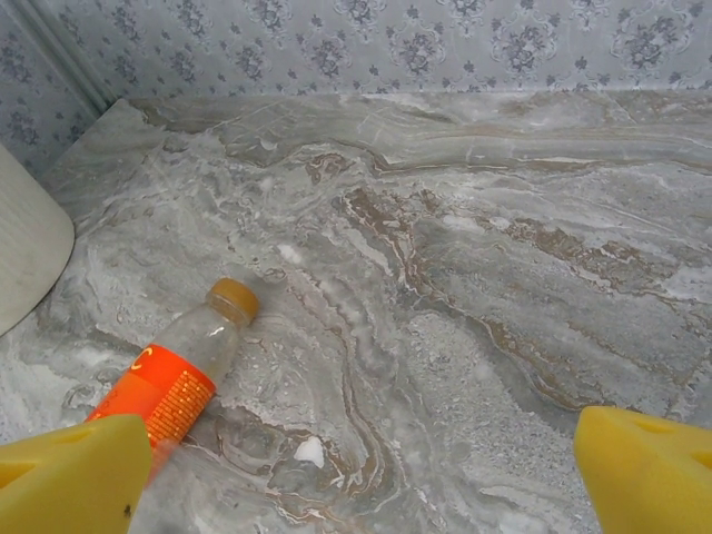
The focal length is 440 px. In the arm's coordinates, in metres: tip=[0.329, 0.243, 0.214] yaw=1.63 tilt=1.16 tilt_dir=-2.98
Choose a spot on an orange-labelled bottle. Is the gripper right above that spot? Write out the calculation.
Orange-labelled bottle: at (167, 386)
Where the gripper would land: below the image
Error right in the image ≈ -0.162 m
Error up in the image ≈ 0.092 m
Image right, in the arm's axes = (cos(yaw), sin(yaw)) = (cos(1.63), sin(1.63)) = (-0.059, 0.998)
Image up, in the arm's axes = (-sin(yaw), cos(yaw)) = (-0.998, -0.059)
Move = error right * image right + error up * image up = -0.162 * (-0.059, 0.998) + 0.092 * (-0.998, -0.059) = (-0.082, -0.167) m
New position = tip + move = (0.329, 0.243) + (-0.082, -0.167) = (0.247, 0.076) m
Distance to move = sqrt((-0.082)^2 + (-0.167)^2) = 0.186 m
Lined up (within 0.02 m)? 0.186 >= 0.02, so no
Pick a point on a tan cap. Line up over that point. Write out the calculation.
Tan cap: at (226, 288)
Where the gripper would land: below the image
Error right in the image ≈ -0.139 m
Error up in the image ≈ 0.174 m
Image right, in the arm's axes = (cos(yaw), sin(yaw)) = (cos(1.63), sin(1.63)) = (-0.059, 0.998)
Image up, in the arm's axes = (-sin(yaw), cos(yaw)) = (-0.998, -0.059)
Move = error right * image right + error up * image up = -0.139 * (-0.059, 0.998) + 0.174 * (-0.998, -0.059) = (-0.165, -0.149) m
New position = tip + move = (0.329, 0.243) + (-0.165, -0.149) = (0.164, 0.094) m
Distance to move = sqrt((-0.165)^2 + (-0.149)^2) = 0.222 m
Already lined up (within 0.02 m)? 0.222 >= 0.02, so no
